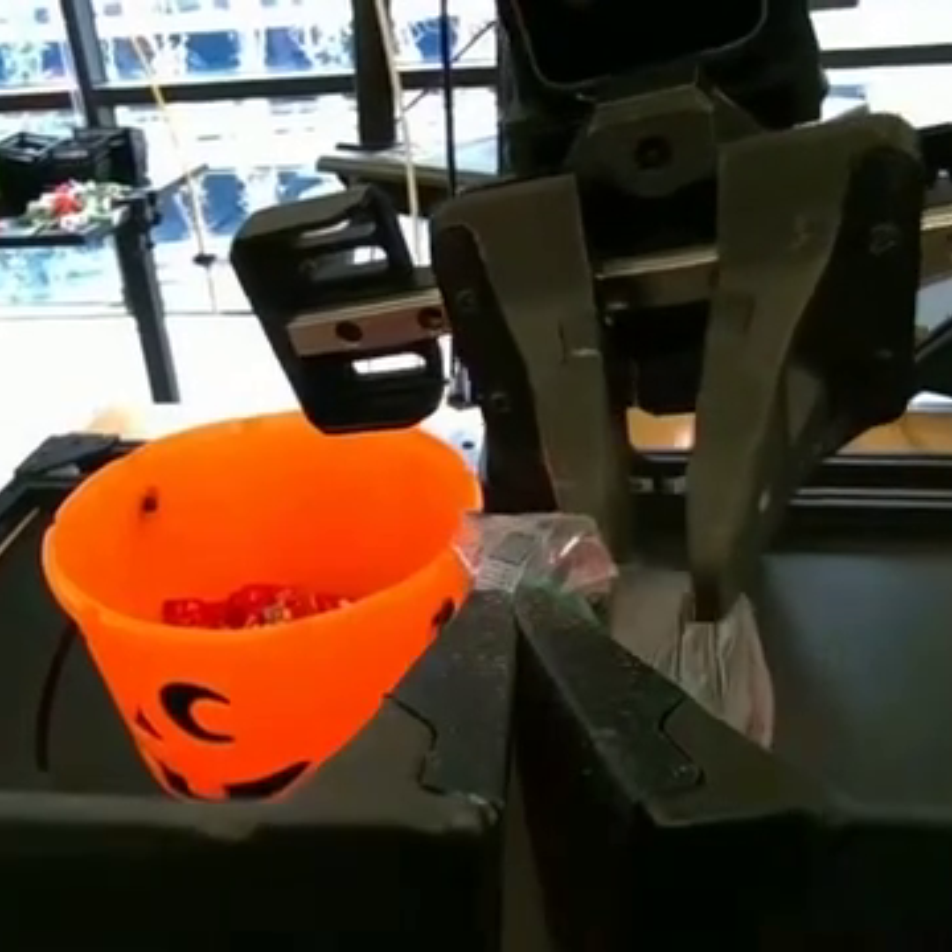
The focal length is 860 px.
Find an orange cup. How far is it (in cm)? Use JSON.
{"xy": [249, 501], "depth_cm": 43.1}
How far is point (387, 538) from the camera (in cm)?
41.7
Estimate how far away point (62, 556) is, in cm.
33.9
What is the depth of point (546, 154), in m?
0.177
